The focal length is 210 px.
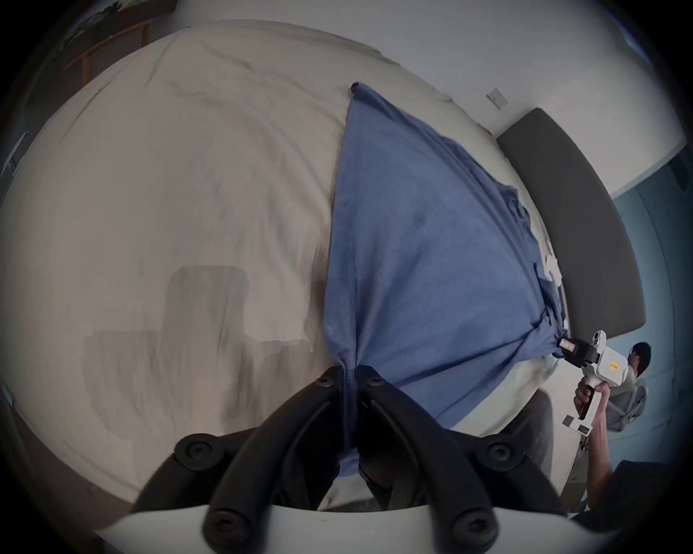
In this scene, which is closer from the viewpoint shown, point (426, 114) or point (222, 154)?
point (222, 154)

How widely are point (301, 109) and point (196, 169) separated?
0.157 metres

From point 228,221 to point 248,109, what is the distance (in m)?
0.152

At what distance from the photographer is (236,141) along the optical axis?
0.151m

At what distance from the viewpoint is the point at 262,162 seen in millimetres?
155

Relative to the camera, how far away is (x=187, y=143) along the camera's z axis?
0.125 meters

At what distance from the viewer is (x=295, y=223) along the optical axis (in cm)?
15.9

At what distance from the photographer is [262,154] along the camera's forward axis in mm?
157

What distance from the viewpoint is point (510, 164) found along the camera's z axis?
36.95 inches

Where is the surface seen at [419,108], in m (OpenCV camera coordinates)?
(0.196, -0.459, 0.408)

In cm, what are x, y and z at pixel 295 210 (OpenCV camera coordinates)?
(-4.3, -5.6, 16.2)

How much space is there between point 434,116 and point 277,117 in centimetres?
51.3

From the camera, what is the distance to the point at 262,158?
0.156 meters

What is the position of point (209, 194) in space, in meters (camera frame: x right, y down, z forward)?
(-0.108, -0.065, 0.129)

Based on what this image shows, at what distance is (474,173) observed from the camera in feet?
1.093

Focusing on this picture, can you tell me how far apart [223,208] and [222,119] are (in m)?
0.121

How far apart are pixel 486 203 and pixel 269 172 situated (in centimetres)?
36.7

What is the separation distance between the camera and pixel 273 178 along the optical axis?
0.504ft

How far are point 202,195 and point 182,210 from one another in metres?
0.019

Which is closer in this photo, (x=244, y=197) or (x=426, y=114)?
(x=244, y=197)
